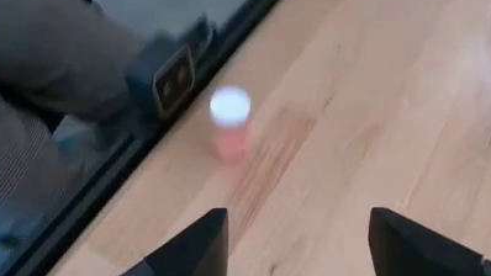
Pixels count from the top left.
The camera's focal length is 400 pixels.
The pink bottle located at (231, 101) — how far ahead of the fingertips along the approach axis in centimetres? Number only. 16
I'm trying to aim at the pink bottle located at (231, 101) — tell me the sideways and up/down shift. I need it in centimetres. Number only. Use signs: + is right and up. [-3, 0]
